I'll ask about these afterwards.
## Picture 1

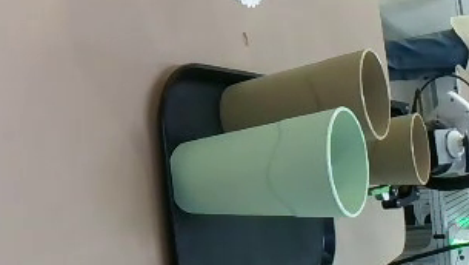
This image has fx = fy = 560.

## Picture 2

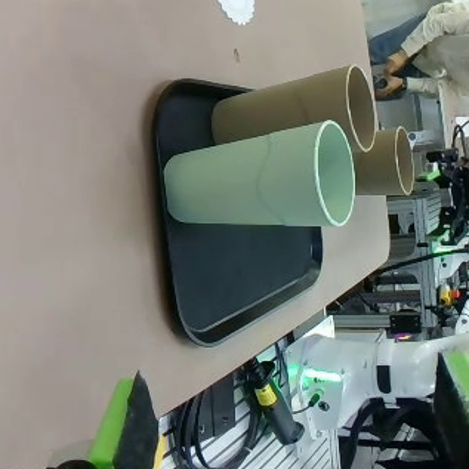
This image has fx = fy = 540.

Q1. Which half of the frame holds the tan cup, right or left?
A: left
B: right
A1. B

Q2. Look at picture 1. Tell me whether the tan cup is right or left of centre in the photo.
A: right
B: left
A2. A

